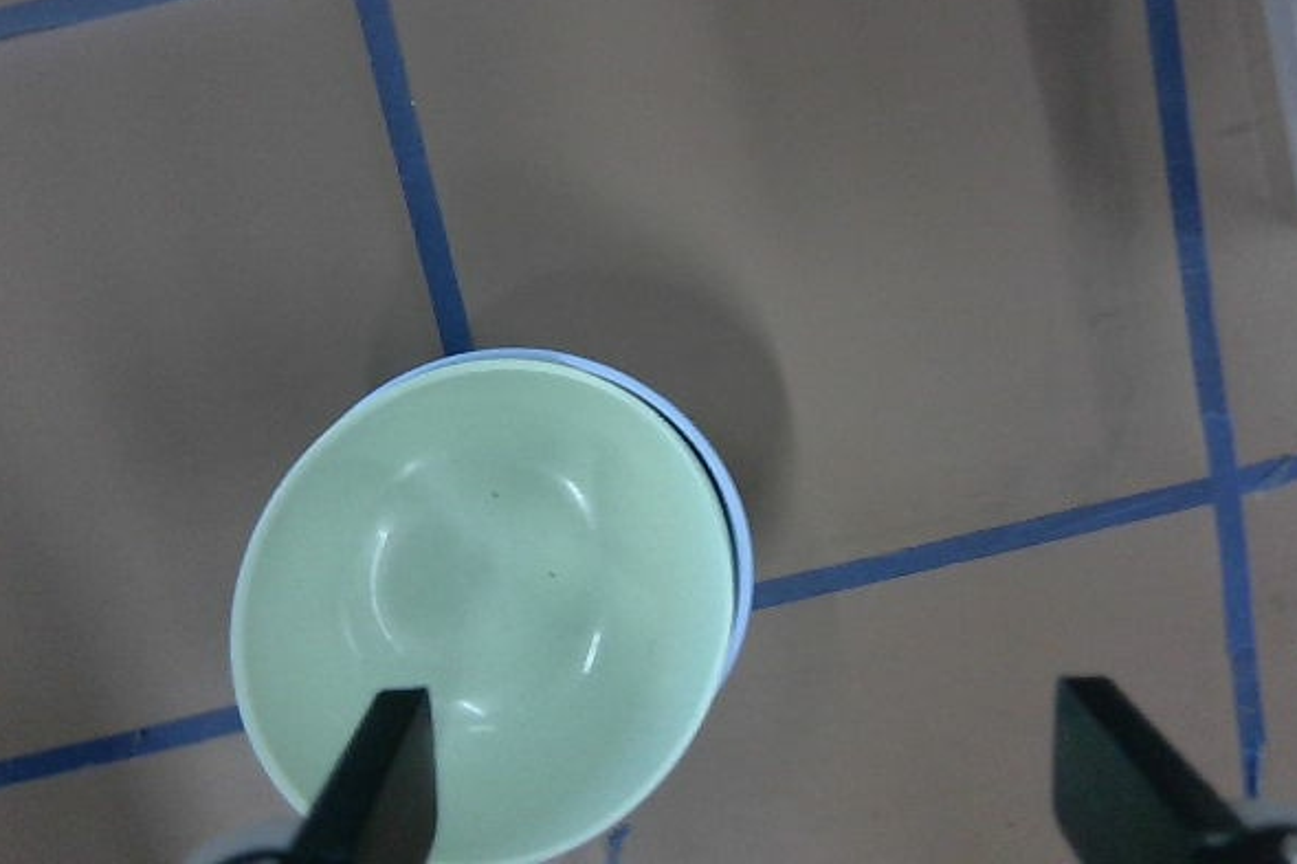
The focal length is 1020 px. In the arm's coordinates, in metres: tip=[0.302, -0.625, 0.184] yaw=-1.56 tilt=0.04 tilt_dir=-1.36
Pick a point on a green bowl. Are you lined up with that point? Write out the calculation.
Green bowl: at (504, 539)
Where the gripper would land: (685, 485)
Gap right in the image ≈ -0.058 m
Gap up in the image ≈ -0.026 m
Image right, in the arm's axes = (cos(yaw), sin(yaw)) = (cos(-1.56), sin(-1.56)) = (0.011, -1.000)
Image up, in the arm's axes = (-sin(yaw), cos(yaw)) = (1.000, 0.011)
Move = gap right × image right + gap up × image up = -0.058 × (0.011, -1.000) + (-0.026) × (1.000, 0.011) = (-0.027, 0.058) m
New position = tip + move = (0.302, -0.625) + (-0.027, 0.058) = (0.275, -0.567) m
Distance to move = √((-0.027)² + 0.058²) = 0.064 m
Lined up (within 0.02 m)? 0.064 ≥ 0.02, so no
